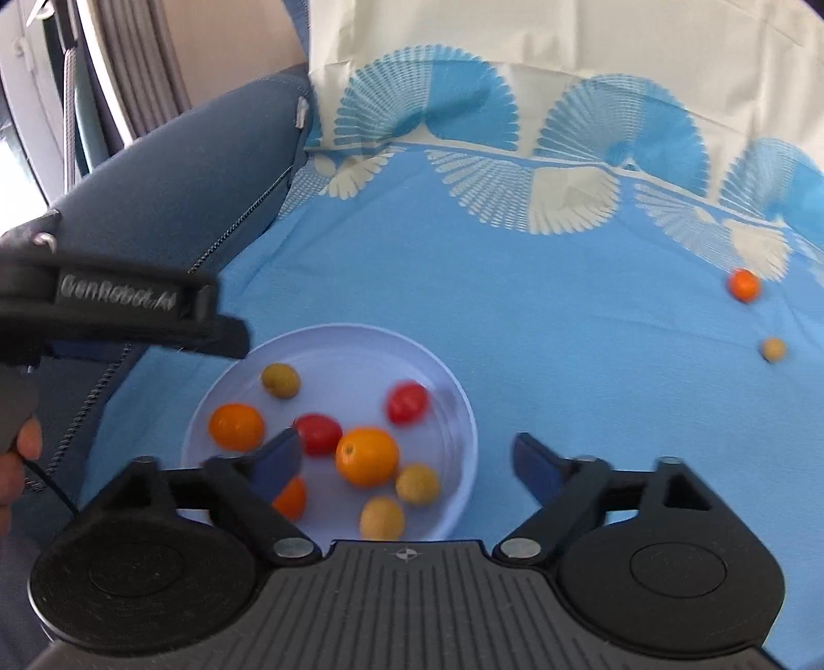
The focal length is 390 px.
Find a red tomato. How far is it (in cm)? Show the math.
Location: (406, 402)
Endpoints: (390, 422), (423, 386)
Apparent size = √((423 − 390)² + (422 − 386)²) = 49 px
Actual size ≈ 3.2 cm
Distance from the camera = focal length × actual size / apparent size = 390 × 3.2 / 49 = 25.5 cm
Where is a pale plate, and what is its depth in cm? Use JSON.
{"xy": [458, 406], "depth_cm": 24.1}
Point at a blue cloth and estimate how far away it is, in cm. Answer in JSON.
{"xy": [515, 320], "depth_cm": 31.6}
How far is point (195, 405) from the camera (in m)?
0.28
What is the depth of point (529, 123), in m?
0.43
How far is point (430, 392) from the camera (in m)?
0.26
